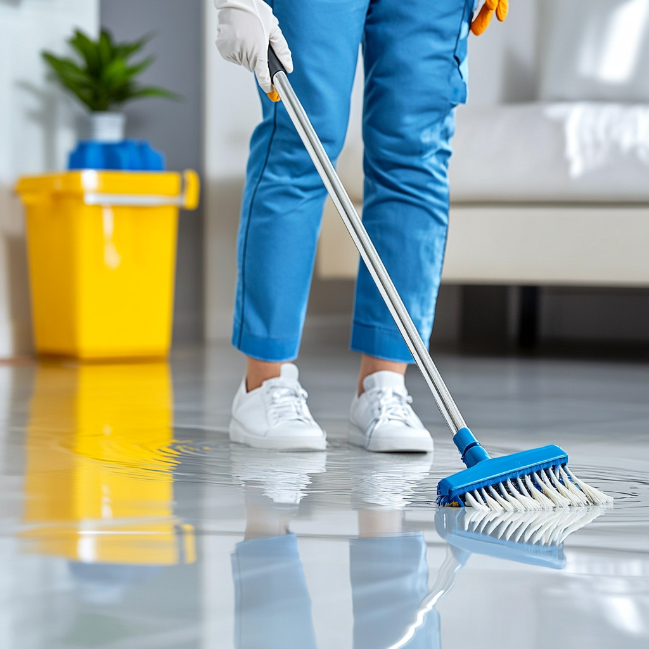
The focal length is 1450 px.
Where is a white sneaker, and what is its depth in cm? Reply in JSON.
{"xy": [276, 415], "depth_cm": 215.9}
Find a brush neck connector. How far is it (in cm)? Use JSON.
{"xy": [469, 448], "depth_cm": 176.9}
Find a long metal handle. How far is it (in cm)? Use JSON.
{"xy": [369, 253], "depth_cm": 195.7}
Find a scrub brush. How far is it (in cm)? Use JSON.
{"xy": [482, 471], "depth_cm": 170.9}
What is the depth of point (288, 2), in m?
2.081
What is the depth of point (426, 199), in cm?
219.5
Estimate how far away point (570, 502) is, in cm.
175.3
